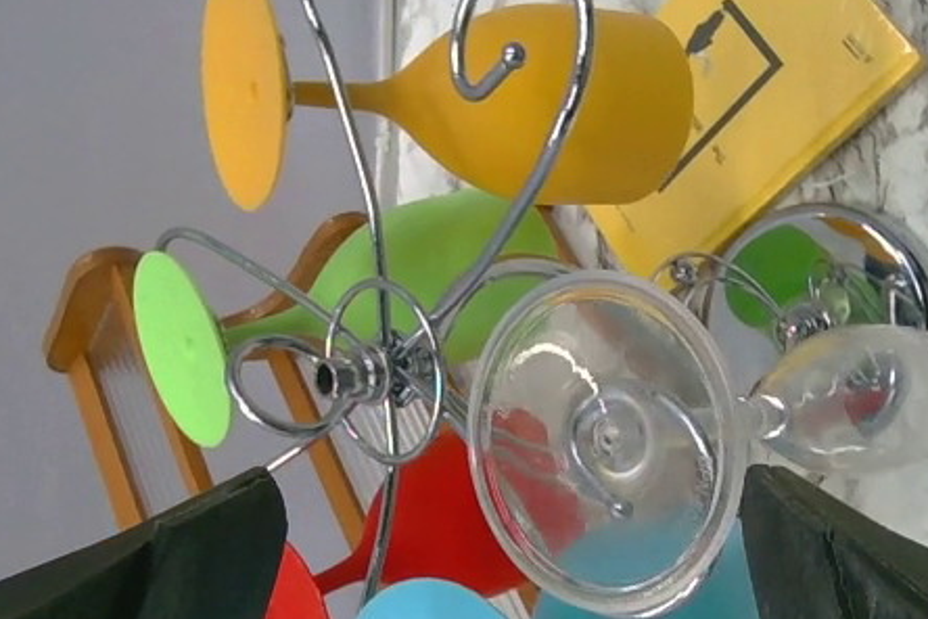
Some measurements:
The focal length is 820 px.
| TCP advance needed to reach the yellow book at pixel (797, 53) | 362 millimeters |
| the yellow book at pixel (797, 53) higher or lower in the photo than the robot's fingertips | higher |
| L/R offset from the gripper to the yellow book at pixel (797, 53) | right: 152 millimeters |
